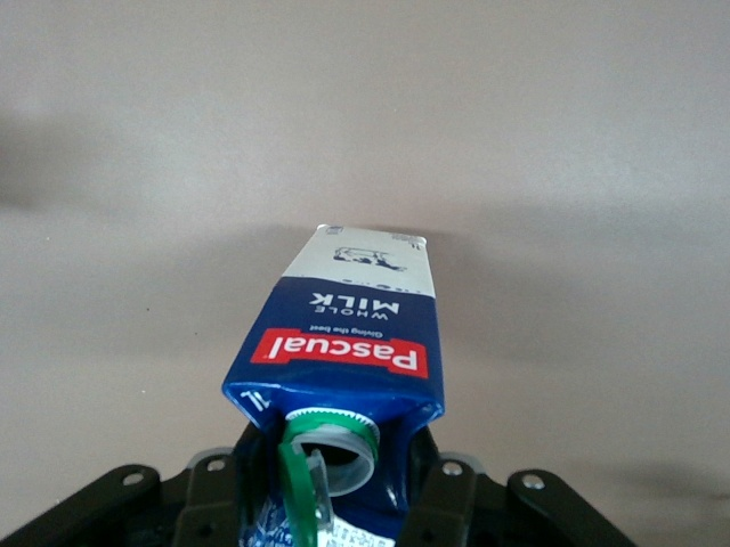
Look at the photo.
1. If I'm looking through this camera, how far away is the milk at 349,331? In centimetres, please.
15.5 centimetres
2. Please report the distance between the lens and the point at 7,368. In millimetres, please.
412 millimetres
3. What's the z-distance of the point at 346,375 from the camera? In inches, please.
5.2 inches
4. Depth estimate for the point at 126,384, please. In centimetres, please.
41.6 centimetres
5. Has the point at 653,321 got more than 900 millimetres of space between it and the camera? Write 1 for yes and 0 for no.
0
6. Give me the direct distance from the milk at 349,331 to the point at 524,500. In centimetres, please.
7.6 centimetres
